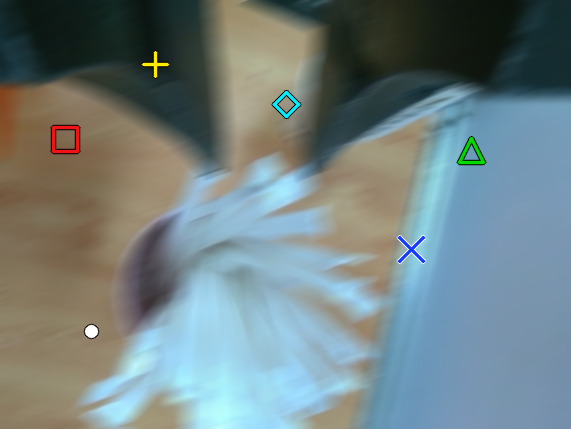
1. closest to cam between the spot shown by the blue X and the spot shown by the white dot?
The spot shown by the white dot
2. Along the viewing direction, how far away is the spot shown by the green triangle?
49.3cm
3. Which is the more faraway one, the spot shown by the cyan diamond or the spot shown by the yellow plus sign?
The spot shown by the cyan diamond
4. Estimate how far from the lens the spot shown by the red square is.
35.1cm
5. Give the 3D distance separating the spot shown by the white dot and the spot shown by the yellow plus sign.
36.4cm
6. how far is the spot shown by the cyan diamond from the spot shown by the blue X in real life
22.3cm
